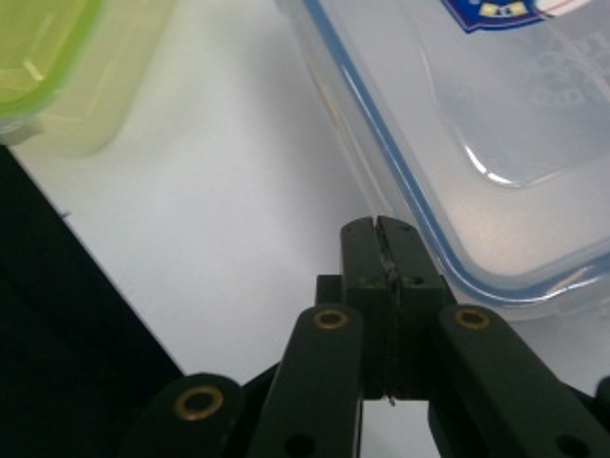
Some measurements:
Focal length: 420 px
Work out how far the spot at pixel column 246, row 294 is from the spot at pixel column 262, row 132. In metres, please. They're about 0.077m apart.
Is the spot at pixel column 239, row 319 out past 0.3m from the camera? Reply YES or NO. NO
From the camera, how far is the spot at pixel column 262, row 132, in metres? About 0.198m from the camera.
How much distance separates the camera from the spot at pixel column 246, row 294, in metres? The camera is 0.171m from the spot at pixel column 246, row 294.
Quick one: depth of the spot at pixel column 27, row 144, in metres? The depth is 0.220m.
